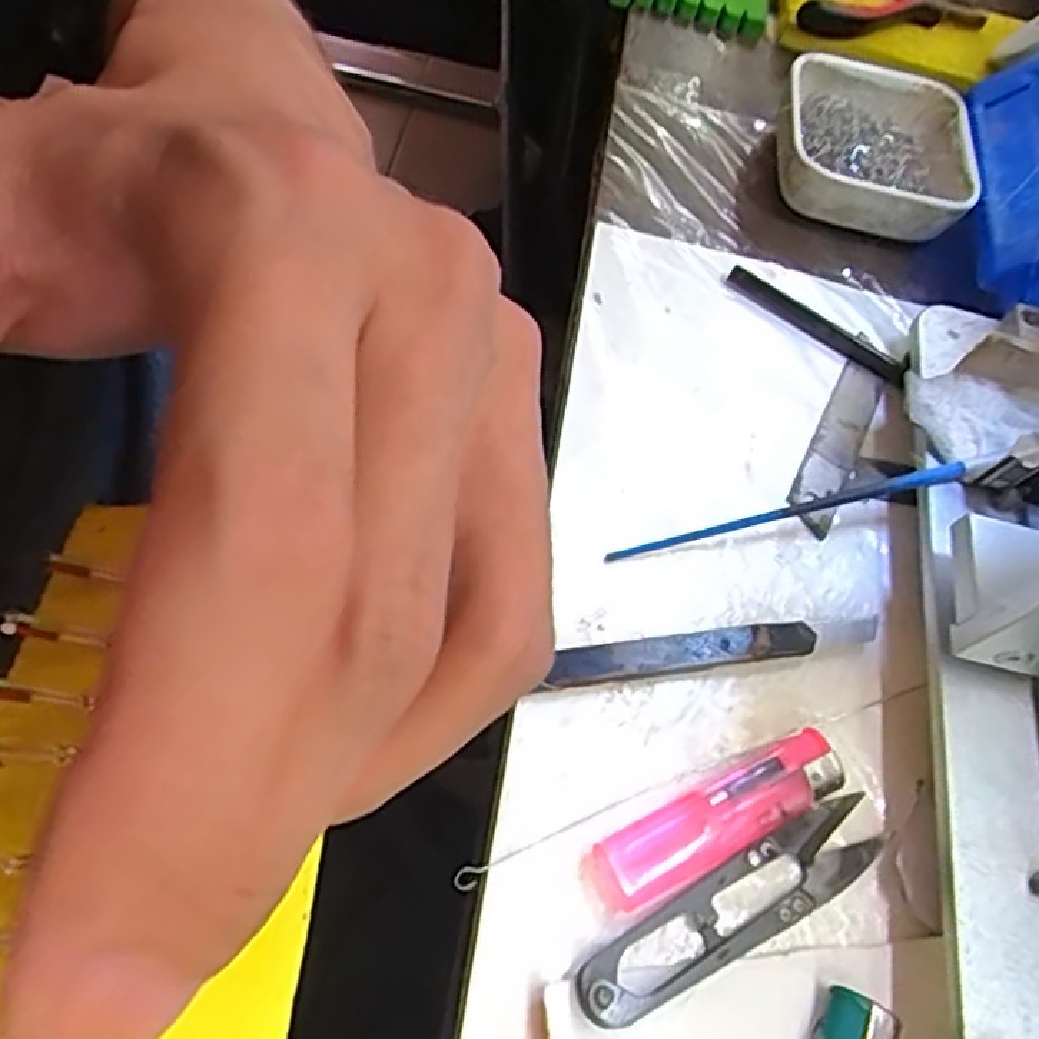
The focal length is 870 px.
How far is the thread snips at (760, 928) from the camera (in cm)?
23.4
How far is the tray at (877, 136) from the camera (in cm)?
38.3
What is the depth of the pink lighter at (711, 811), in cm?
24.7
